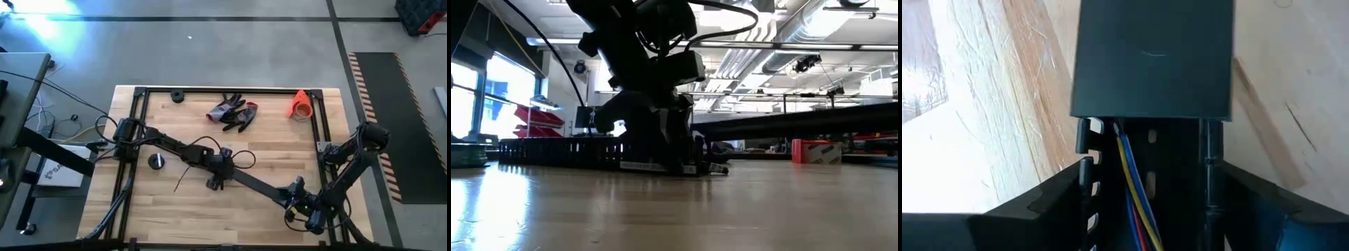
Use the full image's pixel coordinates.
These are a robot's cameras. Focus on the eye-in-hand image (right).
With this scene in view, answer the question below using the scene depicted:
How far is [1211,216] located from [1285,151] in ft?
0.19

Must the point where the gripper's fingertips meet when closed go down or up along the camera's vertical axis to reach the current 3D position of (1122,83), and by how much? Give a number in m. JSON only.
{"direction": "up", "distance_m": 0.033}

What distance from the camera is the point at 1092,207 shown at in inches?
3.51

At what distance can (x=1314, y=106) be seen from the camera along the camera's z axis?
0.345 ft

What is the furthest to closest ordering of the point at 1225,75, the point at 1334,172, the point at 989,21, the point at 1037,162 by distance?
the point at 989,21 > the point at 1037,162 > the point at 1334,172 > the point at 1225,75

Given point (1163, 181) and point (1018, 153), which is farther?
point (1018, 153)

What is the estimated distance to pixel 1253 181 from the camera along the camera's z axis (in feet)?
0.26

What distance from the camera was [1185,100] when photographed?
6.8cm

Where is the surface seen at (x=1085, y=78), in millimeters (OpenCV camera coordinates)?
(-14, -16, 75)

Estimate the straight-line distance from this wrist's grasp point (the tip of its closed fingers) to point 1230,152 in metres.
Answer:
0.04

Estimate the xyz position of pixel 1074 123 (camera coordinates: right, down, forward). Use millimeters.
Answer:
(-30, -2, 132)

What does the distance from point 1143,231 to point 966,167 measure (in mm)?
121

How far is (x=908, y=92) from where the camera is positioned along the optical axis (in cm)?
16.5

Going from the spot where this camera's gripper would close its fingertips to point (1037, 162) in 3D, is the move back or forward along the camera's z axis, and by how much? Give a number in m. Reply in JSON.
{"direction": "forward", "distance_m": 0.024}

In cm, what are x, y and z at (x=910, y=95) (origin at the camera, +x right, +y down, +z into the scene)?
(-15.8, -2.3, 16.4)

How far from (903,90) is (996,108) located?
0.09 meters

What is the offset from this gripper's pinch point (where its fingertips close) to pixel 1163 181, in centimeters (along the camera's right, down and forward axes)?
(0.7, 0.6, -0.5)

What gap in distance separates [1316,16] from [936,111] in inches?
9.29

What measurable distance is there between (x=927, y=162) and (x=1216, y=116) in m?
0.18

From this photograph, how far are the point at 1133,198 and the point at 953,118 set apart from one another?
0.14m

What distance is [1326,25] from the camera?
0.358 ft

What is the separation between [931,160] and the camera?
151 mm

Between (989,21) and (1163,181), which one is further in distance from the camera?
(989,21)

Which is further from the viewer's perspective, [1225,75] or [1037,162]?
[1037,162]

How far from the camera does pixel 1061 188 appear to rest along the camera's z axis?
0.07m

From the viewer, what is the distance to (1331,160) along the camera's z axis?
101 mm

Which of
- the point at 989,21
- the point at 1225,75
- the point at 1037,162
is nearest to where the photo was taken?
the point at 1225,75
